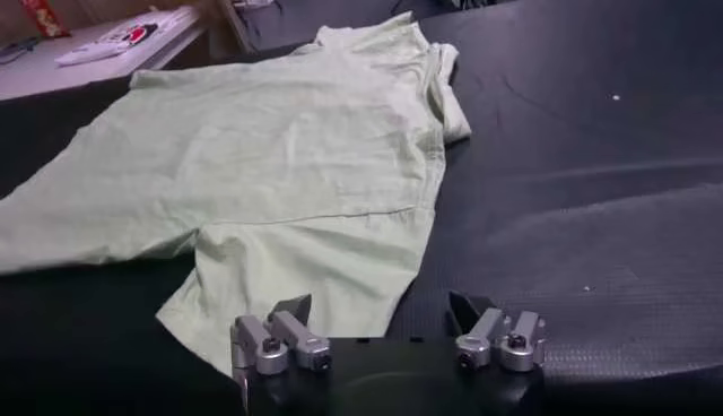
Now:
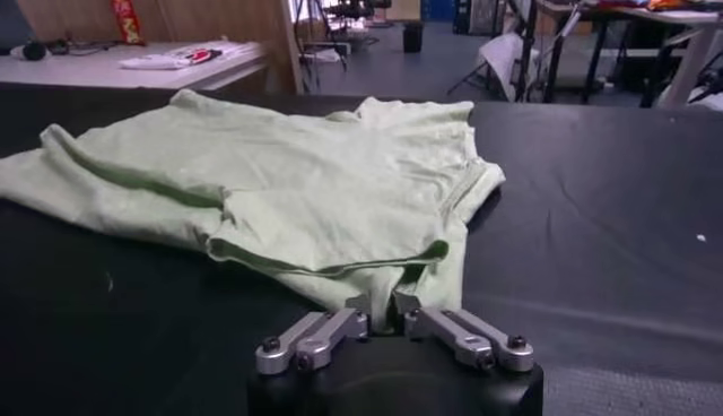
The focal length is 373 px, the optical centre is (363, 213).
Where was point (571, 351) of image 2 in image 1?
[526, 205]
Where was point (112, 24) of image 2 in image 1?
[23, 19]
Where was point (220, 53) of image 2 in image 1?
[156, 27]
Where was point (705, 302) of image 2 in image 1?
[620, 146]
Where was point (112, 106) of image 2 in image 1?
[74, 108]
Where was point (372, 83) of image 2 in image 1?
[313, 19]
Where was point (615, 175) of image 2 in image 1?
[550, 61]
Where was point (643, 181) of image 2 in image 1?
[573, 60]
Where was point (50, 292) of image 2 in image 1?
[112, 272]
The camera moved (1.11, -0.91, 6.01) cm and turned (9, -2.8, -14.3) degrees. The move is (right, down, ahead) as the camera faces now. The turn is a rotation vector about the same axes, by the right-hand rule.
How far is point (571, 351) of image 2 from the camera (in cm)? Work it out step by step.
Same point in image 1: (526, 205)
Lens distortion: small
With the camera's turn undone = (526, 205) rotated by (-9, 2.8, 14.3) degrees = (541, 309)
Parallax in y = 309 − 351 = -42 px
Pixels from centre = 309 − 213 = 96 px
Depth = (focal length × move down − pixels from centre × move ahead) ÷ parallax = (373 × (-0.91) − 96 × 6.01) ÷ (-42) = (-339.43 − 576.96) ÷ (-42) = -916.39 ÷ (-42) = 21.8 cm
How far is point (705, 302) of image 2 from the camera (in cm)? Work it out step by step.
Same point in image 1: (620, 146)
Lens distortion: small
With the camera's turn undone = (620, 146) rotated by (-9, 2.8, 14.3) degrees = (649, 273)
Parallax in x = 649 − 705 = -56 px
Pixels from centre = 649 − 363 = 286 px
Depth = (focal length × move right − pixels from centre × move ahead) ÷ parallax = (373 × 1.11 − 286 × 6.01) ÷ (-56) = (414.03 − 1718.86) ÷ (-56) = -1304.83 ÷ (-56) = 23.3 cm
